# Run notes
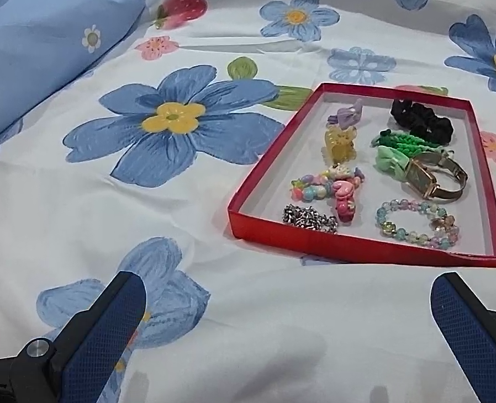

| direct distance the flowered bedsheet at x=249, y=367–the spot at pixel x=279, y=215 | 15 centimetres |
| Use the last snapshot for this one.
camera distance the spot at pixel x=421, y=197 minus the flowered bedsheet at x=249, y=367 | 14 centimetres |
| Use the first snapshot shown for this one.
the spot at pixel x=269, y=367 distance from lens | 14 centimetres |
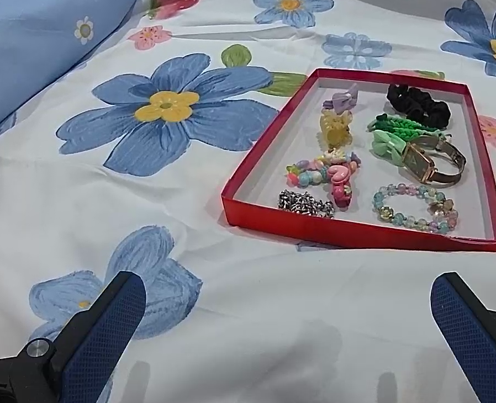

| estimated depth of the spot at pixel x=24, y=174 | 32 centimetres |
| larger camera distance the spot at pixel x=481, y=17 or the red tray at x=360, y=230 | The spot at pixel x=481, y=17 |
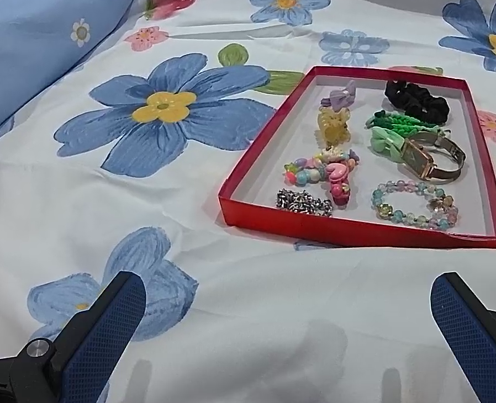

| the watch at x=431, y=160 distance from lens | 25 centimetres |
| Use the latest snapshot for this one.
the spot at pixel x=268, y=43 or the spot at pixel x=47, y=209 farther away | The spot at pixel x=268, y=43 |
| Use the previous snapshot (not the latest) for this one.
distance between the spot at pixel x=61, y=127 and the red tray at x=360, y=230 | 38 centimetres |
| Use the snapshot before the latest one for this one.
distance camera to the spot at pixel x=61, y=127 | 39 centimetres |
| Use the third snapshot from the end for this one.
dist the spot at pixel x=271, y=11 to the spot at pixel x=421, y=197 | 46 centimetres |
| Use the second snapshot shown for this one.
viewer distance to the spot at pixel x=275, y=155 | 32 centimetres |
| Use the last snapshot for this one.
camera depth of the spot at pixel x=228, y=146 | 33 centimetres |
